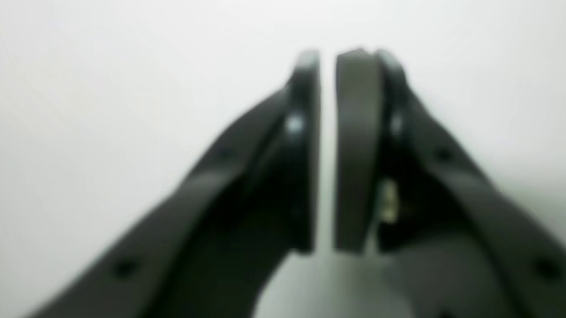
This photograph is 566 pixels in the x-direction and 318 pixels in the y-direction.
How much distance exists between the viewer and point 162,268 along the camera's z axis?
65 mm

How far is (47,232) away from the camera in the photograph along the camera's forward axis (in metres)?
0.20

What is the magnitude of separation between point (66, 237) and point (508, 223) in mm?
179

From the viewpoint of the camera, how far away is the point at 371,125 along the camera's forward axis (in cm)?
9.4

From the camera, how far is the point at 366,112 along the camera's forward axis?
0.310 feet

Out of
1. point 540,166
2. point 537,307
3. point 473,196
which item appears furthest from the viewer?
point 540,166

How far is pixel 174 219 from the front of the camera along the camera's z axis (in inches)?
2.89

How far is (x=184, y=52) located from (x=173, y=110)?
2.1 cm

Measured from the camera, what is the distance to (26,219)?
0.20 m

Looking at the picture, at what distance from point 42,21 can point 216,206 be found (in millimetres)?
126

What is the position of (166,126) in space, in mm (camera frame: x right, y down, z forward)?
(-41, -12, 178)

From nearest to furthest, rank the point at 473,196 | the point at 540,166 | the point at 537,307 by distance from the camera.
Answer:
the point at 537,307 → the point at 473,196 → the point at 540,166

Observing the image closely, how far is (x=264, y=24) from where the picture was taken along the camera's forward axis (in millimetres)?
160

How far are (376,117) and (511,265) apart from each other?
0.137 feet

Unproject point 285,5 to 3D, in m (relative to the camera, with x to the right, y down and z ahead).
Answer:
(0.001, -0.051, 0.157)

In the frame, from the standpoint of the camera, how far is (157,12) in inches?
6.41

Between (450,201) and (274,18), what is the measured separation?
104mm

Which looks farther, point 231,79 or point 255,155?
point 231,79

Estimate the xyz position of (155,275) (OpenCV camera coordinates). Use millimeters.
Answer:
(-16, 14, 64)

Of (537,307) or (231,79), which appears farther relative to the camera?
(231,79)

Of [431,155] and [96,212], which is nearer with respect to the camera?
[431,155]

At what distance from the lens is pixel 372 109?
94 mm
